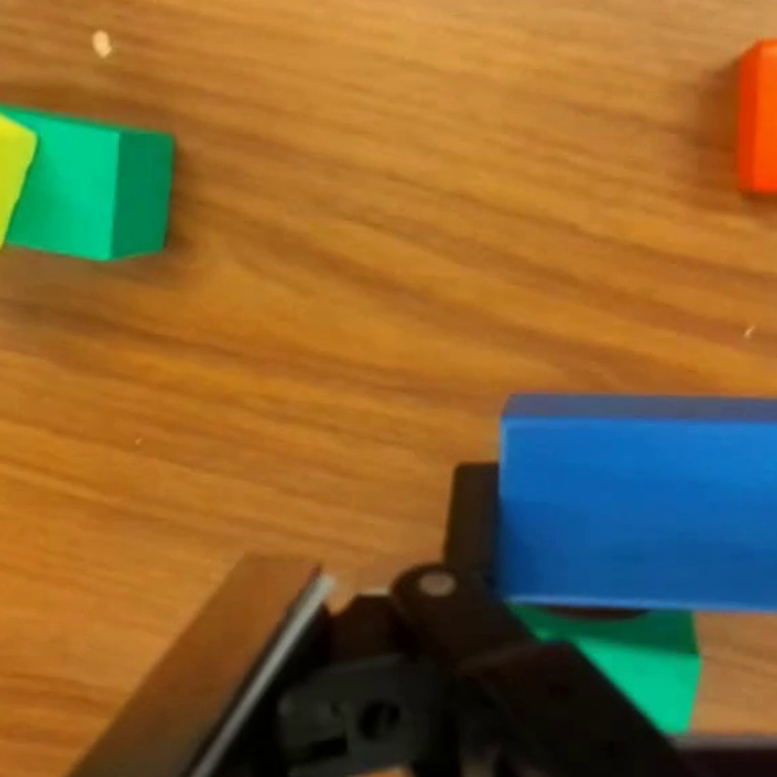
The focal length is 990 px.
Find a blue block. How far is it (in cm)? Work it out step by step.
Pixel: (703, 513)
Opposite edges: (699, 610), (706, 398)
Size in the image = √((706 - 699)² + (610 - 398)²) = 212 px
Actual size ≈ 3.4 cm
Distance = focal length × actual size / size in the image = 990 × 3.4 / 212 = 15.9 cm
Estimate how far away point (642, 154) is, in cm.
23.1
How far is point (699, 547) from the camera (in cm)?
15.2
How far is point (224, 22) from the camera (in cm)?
23.4
